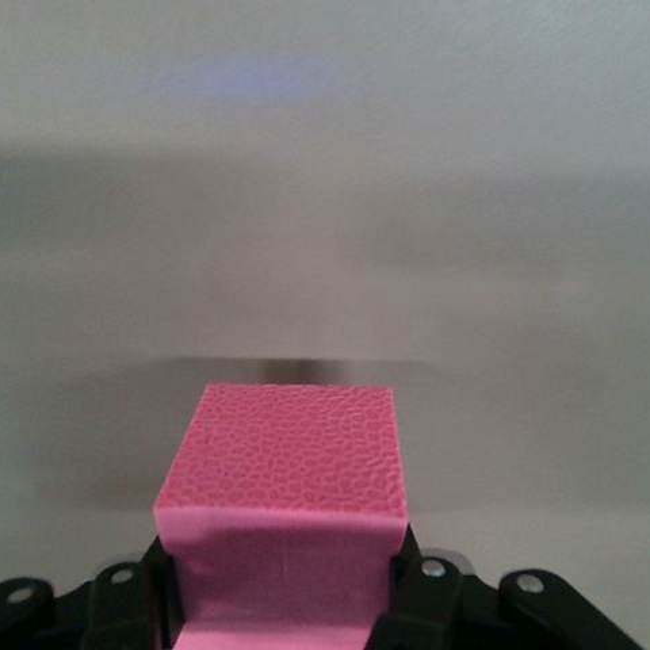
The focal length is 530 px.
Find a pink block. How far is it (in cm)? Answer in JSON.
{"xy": [282, 504], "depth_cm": 11.2}
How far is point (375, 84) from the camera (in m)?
0.160
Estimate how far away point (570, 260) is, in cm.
18.6
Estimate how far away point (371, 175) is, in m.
0.171
